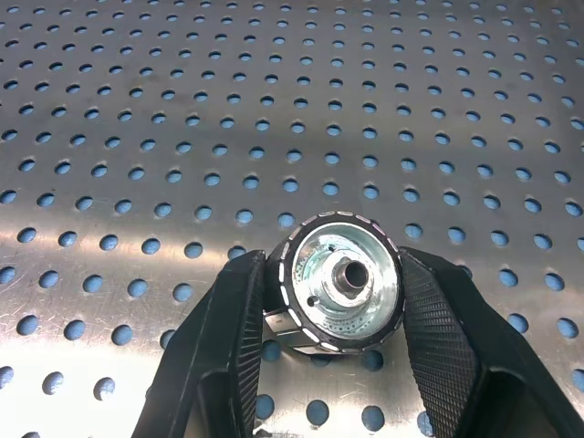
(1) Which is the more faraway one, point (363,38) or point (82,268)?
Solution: Point (363,38).
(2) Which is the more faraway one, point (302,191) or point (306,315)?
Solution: Point (302,191).
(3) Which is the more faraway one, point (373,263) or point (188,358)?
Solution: Point (373,263).
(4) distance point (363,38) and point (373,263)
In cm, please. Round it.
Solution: 18 centimeters.
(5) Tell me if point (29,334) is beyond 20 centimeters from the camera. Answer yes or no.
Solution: No.
